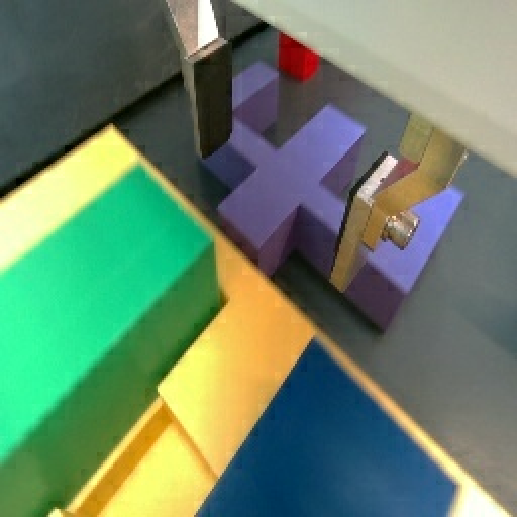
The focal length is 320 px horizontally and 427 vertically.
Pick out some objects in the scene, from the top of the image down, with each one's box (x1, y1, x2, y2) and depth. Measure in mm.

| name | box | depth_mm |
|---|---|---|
| red block | [279, 34, 319, 81] | 275 |
| purple plastic block | [204, 63, 462, 329] | 171 |
| green block | [0, 166, 220, 517] | 80 |
| blue block | [198, 341, 456, 517] | 66 |

